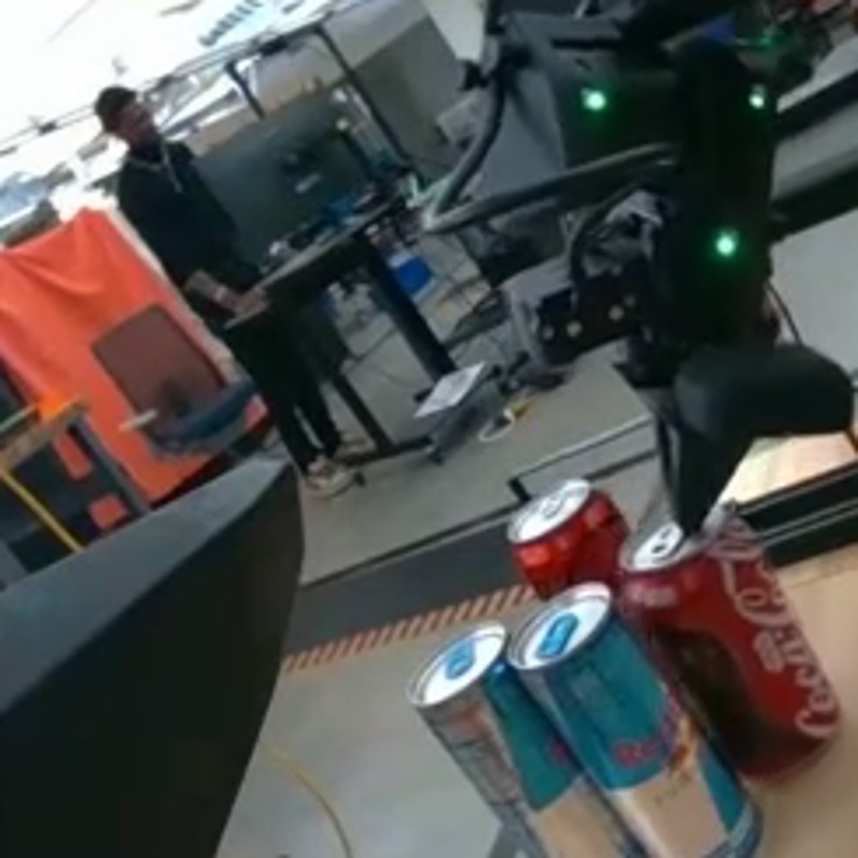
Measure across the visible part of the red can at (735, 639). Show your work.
Physical span ~ 12.7 cm
Edge pixels: (659, 530), (815, 754)
Span in pixels = sqrt((815 - 659)**2 + (754 - 530)**2) = 273 px
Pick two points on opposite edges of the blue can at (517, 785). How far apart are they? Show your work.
Physical span ~ 4.4 cm
Edge pixels: (488, 803), (569, 753)
Span in pixels = sqrt((569 - 488)**2 + (803 - 753)**2) = 95 px
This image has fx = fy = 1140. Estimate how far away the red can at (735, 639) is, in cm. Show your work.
Depth = focal length * physical span / span in pixels = 1140 * 12.7 / 273 = 53.0 cm
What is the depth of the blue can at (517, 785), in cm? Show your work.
Depth = focal length * physical span / span in pixels = 1140 * 4.4 / 95 = 52.8 cm
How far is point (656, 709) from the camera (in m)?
0.49
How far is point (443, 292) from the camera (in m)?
5.28
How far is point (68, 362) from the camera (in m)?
4.73
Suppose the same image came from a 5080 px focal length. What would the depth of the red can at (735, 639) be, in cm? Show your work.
Depth = focal length * physical span / span in pixels = 5080 * 12.7 / 273 = 236.3 cm
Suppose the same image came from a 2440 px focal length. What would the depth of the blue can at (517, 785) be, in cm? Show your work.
Depth = focal length * physical span / span in pixels = 2440 * 4.4 / 95 = 113.0 cm
